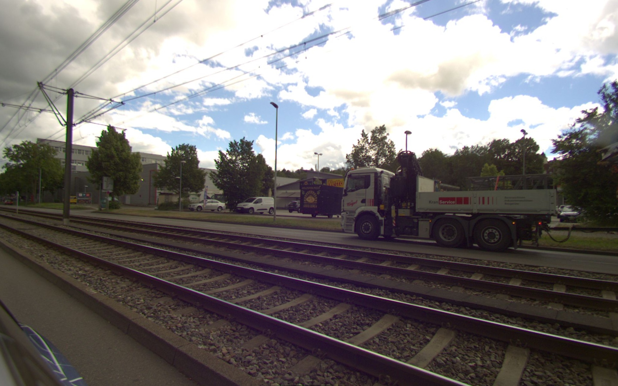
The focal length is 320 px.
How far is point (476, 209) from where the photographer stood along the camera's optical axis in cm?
1070

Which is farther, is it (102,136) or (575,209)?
(102,136)

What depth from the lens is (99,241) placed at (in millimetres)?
10724

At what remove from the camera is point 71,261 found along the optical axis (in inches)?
283

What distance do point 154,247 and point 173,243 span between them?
56 centimetres

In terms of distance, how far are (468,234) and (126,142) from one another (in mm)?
48453

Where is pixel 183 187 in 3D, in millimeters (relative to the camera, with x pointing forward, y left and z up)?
(42296, 15871, 616)

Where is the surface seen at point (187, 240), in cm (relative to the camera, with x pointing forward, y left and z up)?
(1116, 407, -162)

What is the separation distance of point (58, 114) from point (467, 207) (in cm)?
2014

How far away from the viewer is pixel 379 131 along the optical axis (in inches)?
1001

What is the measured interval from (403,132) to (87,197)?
57338mm

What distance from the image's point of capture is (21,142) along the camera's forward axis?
72.2 metres

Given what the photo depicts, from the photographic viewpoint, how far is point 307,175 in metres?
64.0

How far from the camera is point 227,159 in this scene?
3473 centimetres

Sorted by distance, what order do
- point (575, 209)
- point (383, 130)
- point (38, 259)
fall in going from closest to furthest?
point (38, 259)
point (575, 209)
point (383, 130)

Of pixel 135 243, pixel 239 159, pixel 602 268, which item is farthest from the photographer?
pixel 239 159

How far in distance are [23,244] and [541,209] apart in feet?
51.6

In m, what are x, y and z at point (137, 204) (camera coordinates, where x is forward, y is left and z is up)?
(74.80, 38.73, -2.89)

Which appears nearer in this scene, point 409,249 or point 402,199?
point 409,249

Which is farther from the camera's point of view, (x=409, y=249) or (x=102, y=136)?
(x=102, y=136)

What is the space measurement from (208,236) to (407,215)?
793 cm

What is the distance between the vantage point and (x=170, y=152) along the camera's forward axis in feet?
140

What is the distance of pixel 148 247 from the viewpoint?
32.3ft
